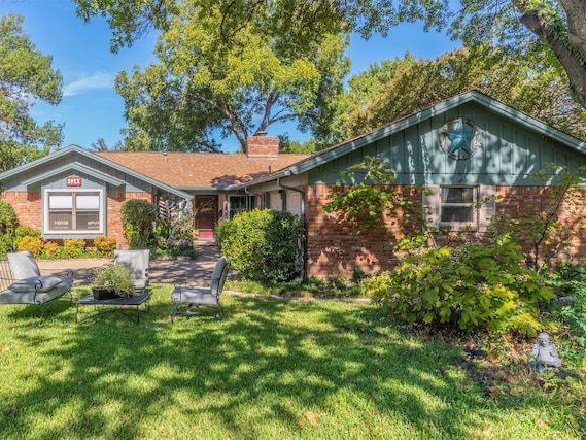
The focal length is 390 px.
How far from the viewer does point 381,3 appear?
9998 mm

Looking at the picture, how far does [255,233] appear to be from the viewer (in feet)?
29.4

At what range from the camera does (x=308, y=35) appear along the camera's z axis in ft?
33.3

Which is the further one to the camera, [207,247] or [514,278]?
[207,247]

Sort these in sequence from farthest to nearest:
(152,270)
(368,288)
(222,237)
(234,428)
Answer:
(152,270) > (222,237) > (368,288) > (234,428)

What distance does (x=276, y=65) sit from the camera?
74.3 ft

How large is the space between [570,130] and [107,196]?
1934cm

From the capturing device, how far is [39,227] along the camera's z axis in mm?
14644

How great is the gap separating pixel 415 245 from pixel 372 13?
667 centimetres

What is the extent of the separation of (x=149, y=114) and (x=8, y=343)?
23.3m

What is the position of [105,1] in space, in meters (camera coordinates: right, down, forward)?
(-3.34, -3.89, 6.96)

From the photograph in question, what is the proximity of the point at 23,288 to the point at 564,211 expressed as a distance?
12.0 metres

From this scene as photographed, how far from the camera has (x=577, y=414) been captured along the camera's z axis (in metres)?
3.37

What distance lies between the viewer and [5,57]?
27166 millimetres

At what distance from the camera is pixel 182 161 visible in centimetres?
2121

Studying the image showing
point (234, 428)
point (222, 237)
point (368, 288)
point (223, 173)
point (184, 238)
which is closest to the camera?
point (234, 428)

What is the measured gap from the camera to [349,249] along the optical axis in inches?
377

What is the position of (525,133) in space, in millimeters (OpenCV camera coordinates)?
(5769, -2144, 9673)

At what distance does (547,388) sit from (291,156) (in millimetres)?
19714

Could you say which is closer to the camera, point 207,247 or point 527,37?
point 527,37

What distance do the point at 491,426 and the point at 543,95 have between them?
17.7m

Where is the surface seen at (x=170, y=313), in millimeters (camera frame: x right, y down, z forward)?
(-2159, 1651, 6878)
